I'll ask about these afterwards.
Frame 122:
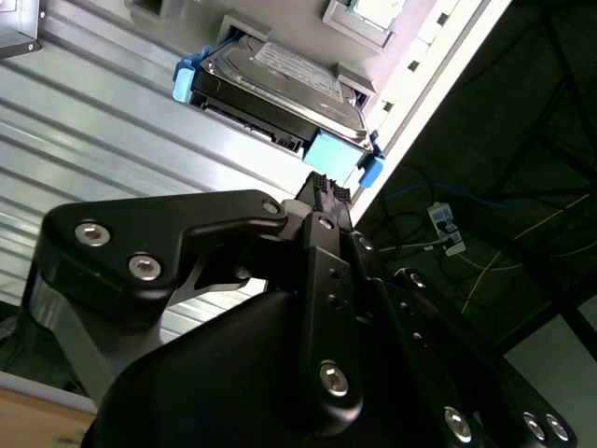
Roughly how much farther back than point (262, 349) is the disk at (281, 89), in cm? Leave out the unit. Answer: 12.8
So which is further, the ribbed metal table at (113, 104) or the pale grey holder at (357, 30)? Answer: ribbed metal table
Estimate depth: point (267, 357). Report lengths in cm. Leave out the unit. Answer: 7.1
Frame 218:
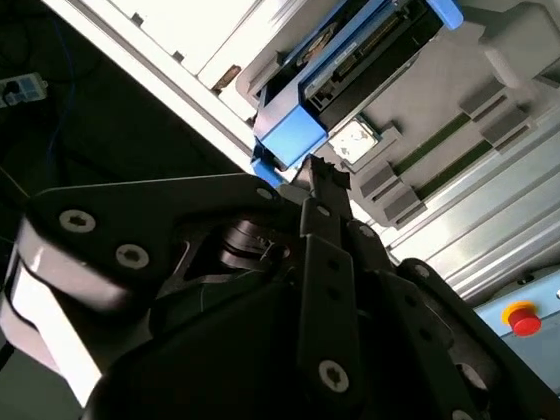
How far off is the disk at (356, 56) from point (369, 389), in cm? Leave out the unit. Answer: 14.5
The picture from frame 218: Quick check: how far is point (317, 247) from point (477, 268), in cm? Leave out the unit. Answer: 40.2
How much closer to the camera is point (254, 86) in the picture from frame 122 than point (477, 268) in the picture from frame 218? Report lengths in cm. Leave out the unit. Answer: 24.9
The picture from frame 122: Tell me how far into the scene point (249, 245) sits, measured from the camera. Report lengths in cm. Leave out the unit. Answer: 10.7
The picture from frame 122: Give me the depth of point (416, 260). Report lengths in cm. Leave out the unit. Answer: 144.5
